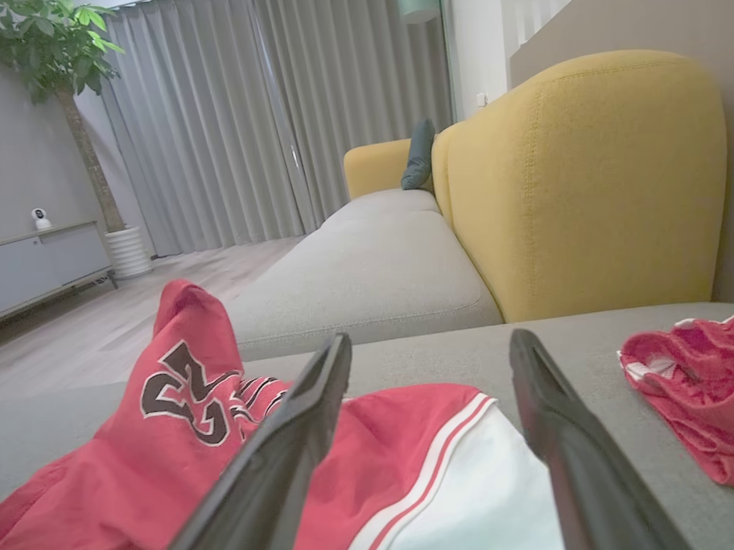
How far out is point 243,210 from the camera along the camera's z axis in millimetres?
4007

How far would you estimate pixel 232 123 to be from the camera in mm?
3802

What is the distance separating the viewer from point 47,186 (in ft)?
10.18

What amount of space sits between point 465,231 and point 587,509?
1083mm

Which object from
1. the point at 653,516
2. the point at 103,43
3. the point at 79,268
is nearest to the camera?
the point at 653,516

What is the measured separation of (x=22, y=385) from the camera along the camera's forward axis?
164.7 centimetres

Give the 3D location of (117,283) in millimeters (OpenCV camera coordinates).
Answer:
(-1883, 76, 3286)

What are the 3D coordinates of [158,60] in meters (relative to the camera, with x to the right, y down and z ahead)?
(-1.722, -1.787, 3.712)

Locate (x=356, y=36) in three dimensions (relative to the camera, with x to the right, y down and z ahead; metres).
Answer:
(-0.076, -1.979, 3.511)

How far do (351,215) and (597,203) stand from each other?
1.47 metres

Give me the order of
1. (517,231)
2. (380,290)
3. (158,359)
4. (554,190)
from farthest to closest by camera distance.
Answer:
(380,290) → (517,231) → (554,190) → (158,359)

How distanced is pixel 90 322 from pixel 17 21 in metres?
2.10

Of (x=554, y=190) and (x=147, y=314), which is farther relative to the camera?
(x=147, y=314)

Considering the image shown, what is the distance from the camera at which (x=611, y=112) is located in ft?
1.58

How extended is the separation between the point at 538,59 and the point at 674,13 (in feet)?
2.39

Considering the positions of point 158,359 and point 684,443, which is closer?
point 684,443

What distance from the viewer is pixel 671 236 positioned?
1.658ft

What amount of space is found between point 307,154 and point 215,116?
836 mm

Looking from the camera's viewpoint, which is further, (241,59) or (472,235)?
(241,59)

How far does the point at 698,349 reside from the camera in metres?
0.26

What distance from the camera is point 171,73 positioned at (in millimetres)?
3732

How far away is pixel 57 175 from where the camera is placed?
10.525 ft

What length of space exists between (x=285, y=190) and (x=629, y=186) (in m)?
3.66
